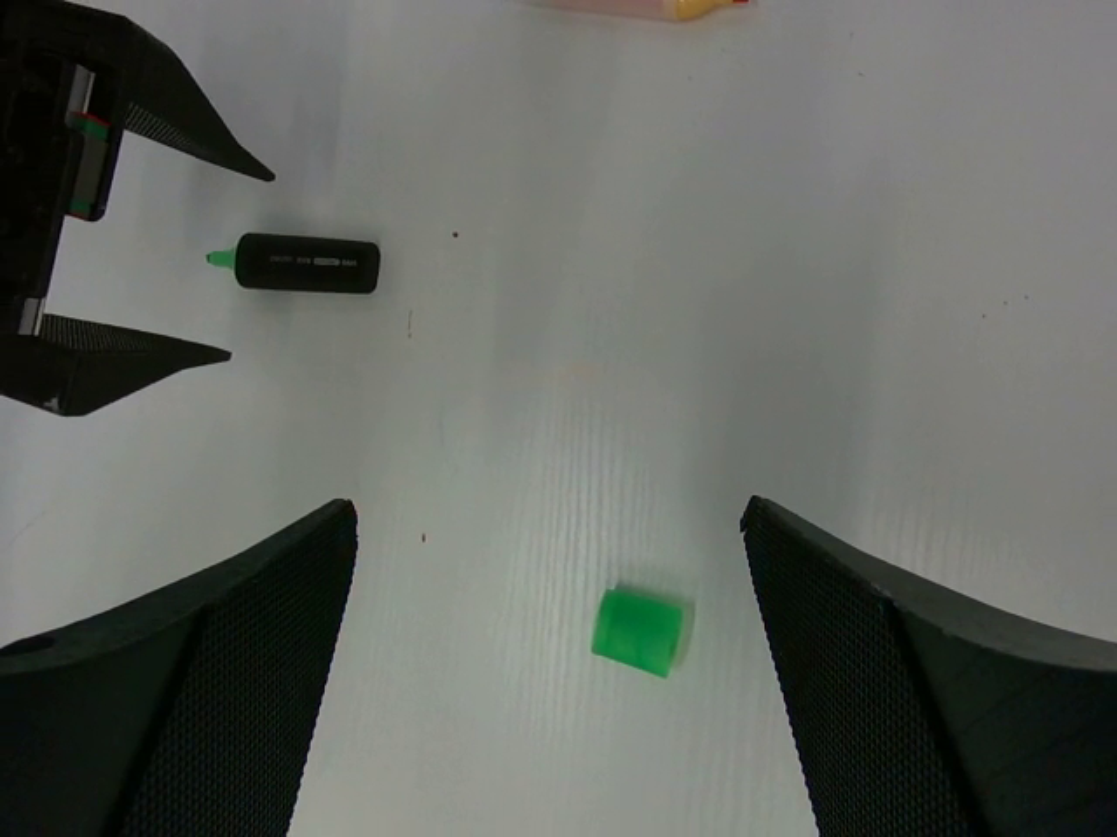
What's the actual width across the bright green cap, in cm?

3.2 cm wide.

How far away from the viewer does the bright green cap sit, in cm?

It's about 26.0 cm away.

